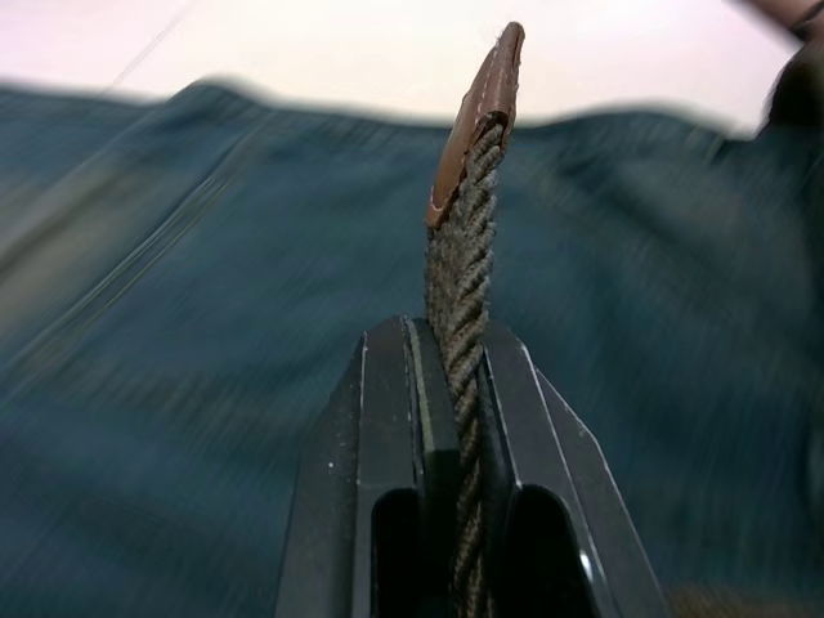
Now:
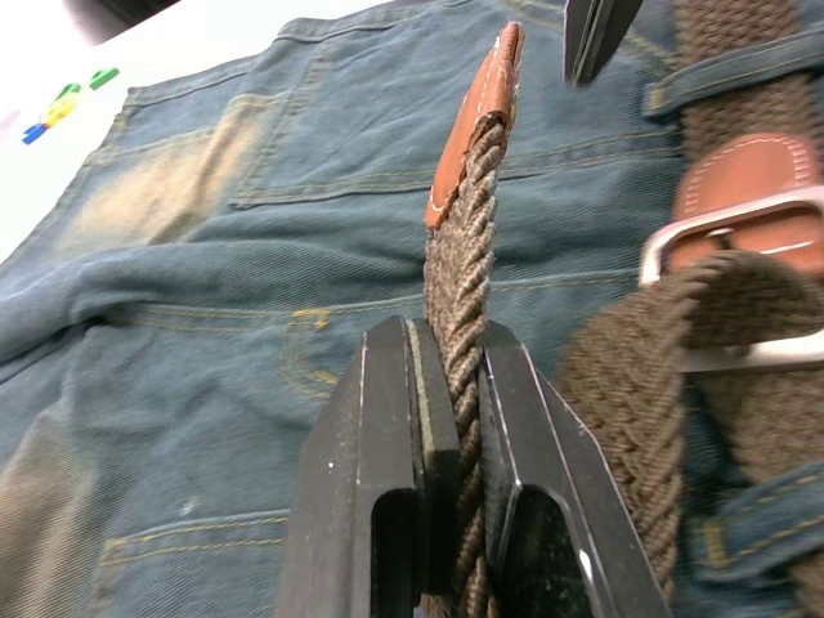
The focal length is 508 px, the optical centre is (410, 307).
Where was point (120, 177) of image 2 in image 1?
out of view
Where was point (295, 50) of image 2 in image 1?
[207, 123]
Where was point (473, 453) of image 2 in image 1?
on the gripper
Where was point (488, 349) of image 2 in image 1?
on the gripper
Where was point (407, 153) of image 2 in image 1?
hidden
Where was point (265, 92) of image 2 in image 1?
[147, 168]
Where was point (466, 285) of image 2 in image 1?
moved
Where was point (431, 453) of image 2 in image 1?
on the gripper
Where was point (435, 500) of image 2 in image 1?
on the gripper
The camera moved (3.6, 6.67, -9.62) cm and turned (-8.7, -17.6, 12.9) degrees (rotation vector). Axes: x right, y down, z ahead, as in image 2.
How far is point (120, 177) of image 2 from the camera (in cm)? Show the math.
Same point in image 1: out of view, so can't triangulate
Depth ≈ 37.0 cm
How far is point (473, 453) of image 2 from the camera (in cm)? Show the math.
Same point in image 1: it moves with the camera, so can't triangulate
Depth ≈ 6.5 cm
